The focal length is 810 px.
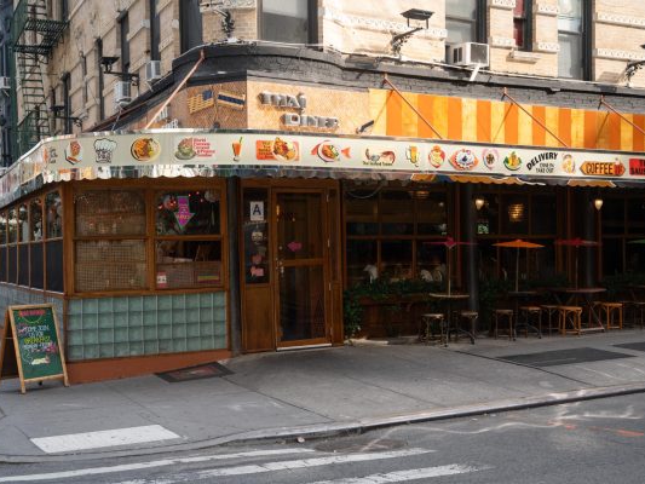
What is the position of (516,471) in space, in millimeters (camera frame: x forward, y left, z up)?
(6866, -1640, -1942)

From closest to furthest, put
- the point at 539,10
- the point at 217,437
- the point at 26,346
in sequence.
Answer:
the point at 217,437 < the point at 26,346 < the point at 539,10

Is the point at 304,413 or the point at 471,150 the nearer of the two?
the point at 304,413

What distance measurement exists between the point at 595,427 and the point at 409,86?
7.32m

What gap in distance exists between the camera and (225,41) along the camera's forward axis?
12.3m

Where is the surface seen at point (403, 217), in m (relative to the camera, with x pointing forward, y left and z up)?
(15.04, -1.50, 0.46)

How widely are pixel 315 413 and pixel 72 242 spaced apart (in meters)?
4.77

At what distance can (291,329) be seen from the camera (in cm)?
1341

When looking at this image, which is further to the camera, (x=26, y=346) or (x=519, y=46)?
(x=519, y=46)

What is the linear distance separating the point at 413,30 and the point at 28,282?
8.53m

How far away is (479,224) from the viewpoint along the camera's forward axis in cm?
1588

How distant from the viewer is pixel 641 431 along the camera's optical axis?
8317 mm

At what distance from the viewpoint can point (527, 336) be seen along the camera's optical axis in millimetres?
14876

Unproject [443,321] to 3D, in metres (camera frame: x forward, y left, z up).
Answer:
(14.08, -2.10, -1.38)

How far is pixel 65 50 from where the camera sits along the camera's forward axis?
22591 millimetres

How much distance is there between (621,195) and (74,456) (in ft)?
43.6

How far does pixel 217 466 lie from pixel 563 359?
22.7ft

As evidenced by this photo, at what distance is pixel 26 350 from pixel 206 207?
3371 mm

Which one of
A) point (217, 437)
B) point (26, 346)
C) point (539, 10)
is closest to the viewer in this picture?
point (217, 437)

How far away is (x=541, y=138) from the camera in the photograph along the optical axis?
15.4 m

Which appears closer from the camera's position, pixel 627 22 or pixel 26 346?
pixel 26 346

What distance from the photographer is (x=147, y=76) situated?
15004mm

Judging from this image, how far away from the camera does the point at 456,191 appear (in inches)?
606
